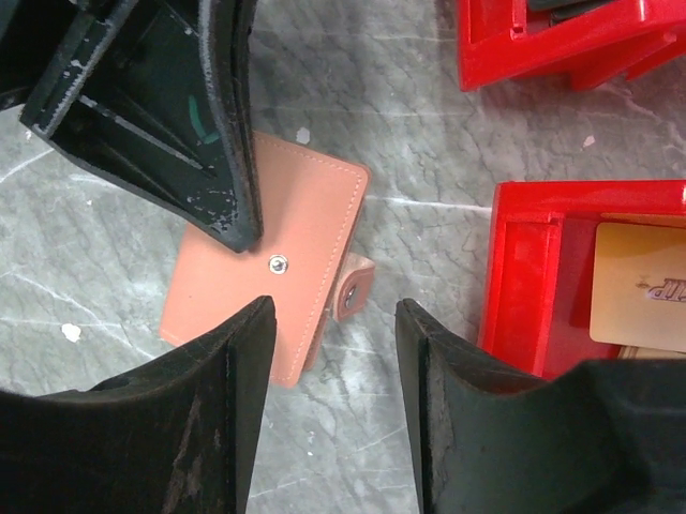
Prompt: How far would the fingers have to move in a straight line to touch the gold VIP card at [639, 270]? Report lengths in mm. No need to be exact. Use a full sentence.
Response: From the end effector fingertips to the gold VIP card at [639, 270] it is 136mm.

